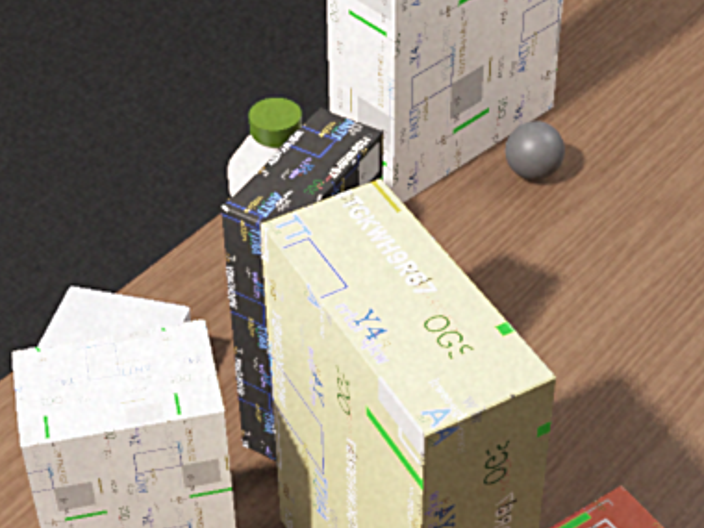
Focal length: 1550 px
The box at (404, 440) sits 63 centimetres from the camera.
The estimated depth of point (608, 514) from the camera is 81 centimetres.
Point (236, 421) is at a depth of 90 centimetres.
